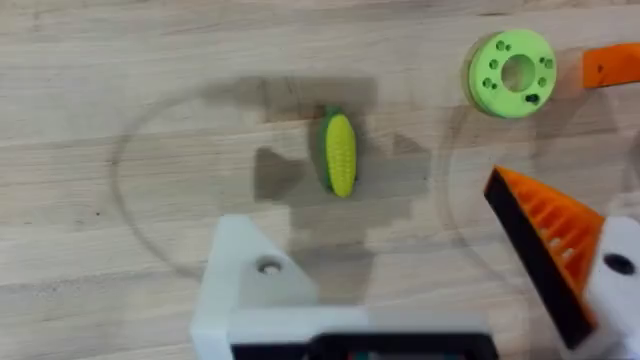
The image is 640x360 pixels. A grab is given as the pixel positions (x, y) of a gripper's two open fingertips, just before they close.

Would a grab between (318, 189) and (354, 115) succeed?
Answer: Yes

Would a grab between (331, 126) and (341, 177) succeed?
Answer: No

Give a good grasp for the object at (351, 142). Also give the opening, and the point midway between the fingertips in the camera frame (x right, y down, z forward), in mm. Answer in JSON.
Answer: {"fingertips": [[311, 154], [361, 149]], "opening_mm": 54, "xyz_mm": [20, -33, 386]}

